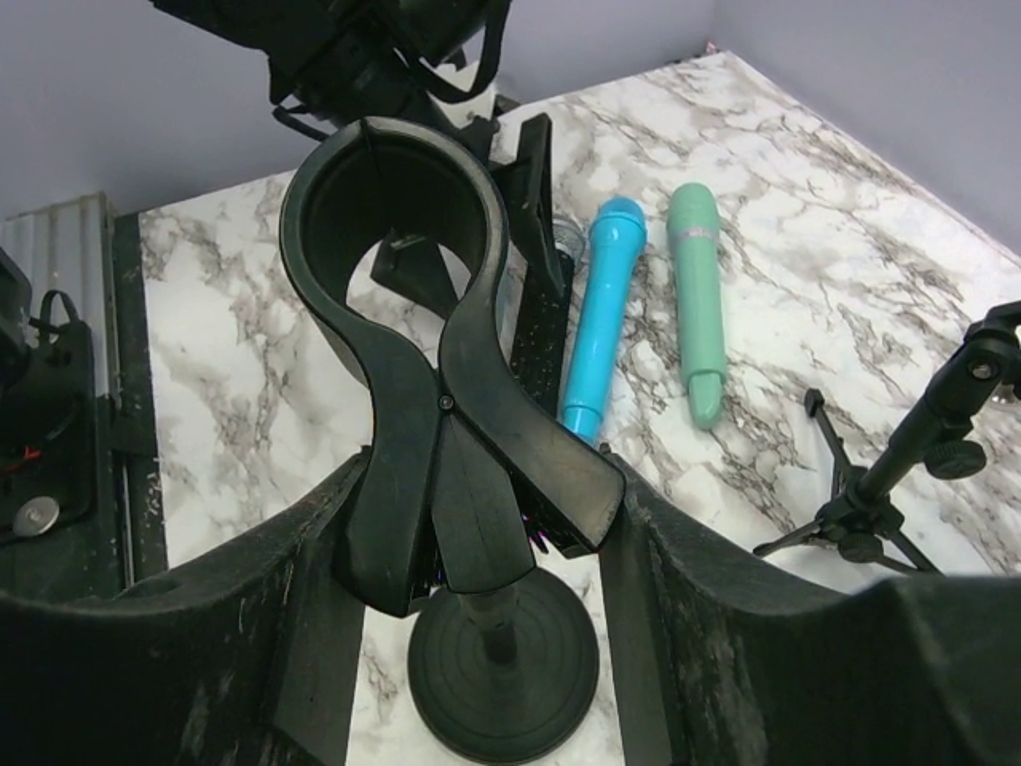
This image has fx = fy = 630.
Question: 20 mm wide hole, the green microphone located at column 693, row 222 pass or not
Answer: No

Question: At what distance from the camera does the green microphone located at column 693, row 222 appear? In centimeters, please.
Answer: About 51.7 cm.

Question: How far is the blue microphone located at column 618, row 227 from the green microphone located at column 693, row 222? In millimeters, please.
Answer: 64 mm or so.

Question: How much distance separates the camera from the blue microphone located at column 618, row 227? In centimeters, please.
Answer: About 51.2 cm.

